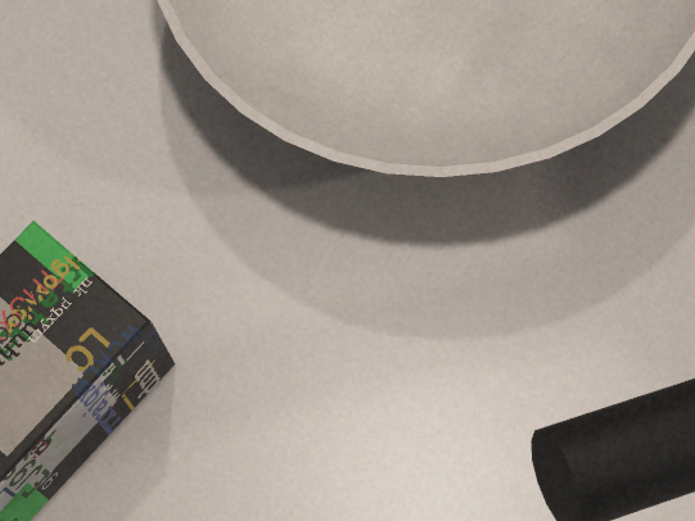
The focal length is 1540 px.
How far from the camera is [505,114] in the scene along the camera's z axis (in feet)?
1.48

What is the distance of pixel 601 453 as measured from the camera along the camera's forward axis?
0.988ft

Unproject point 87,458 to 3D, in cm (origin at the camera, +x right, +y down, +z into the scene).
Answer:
(-7.3, 5.6, 43.3)

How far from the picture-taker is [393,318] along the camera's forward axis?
442 millimetres

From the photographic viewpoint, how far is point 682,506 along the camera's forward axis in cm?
42.1

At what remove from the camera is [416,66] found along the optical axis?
1.524 ft

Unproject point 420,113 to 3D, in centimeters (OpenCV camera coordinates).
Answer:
(2.2, -4.3, 45.7)

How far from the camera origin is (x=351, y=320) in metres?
0.44

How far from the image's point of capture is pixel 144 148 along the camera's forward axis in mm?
464

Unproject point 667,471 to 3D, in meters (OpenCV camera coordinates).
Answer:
(0.063, 0.041, 0.304)

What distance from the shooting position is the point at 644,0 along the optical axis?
1.486 ft

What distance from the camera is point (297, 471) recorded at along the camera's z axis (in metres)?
0.43
